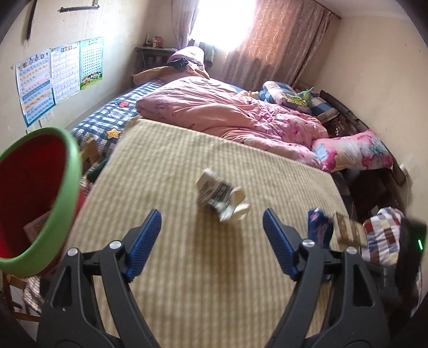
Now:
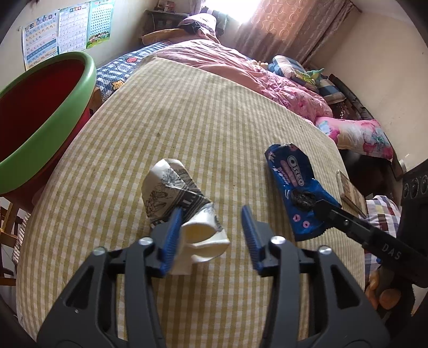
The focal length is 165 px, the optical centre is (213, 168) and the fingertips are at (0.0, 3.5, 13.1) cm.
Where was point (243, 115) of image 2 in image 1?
[231, 182]
